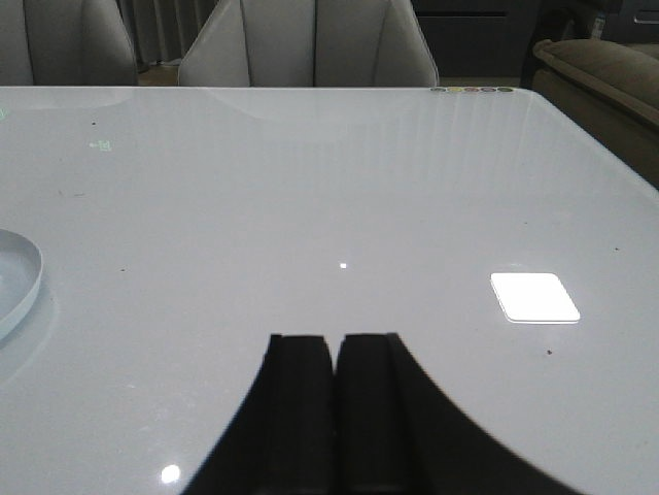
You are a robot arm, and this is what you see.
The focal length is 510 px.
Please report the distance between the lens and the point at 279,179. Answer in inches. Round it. Approximately 22 in.
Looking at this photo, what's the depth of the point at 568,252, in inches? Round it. Approximately 18 in.
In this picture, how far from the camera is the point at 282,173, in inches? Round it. Approximately 23 in.
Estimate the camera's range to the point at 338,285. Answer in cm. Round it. That's 40 cm.
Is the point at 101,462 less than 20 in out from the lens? yes
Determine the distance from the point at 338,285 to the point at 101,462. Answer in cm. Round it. Around 20 cm, point to point.
